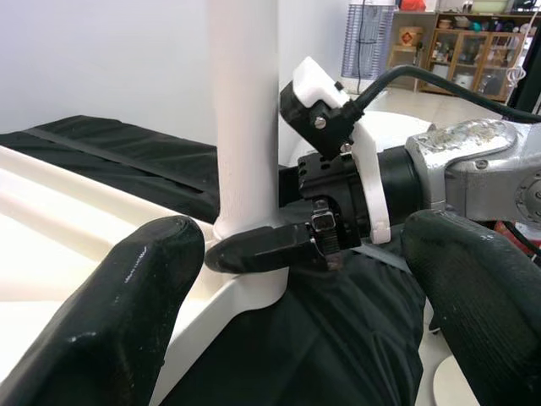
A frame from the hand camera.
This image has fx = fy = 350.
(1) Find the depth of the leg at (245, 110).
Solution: 0.171 m
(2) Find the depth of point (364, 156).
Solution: 0.175 m
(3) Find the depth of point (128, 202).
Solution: 0.256 m
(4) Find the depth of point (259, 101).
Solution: 0.171 m
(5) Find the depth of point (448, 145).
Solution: 0.187 m
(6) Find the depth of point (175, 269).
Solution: 0.079 m
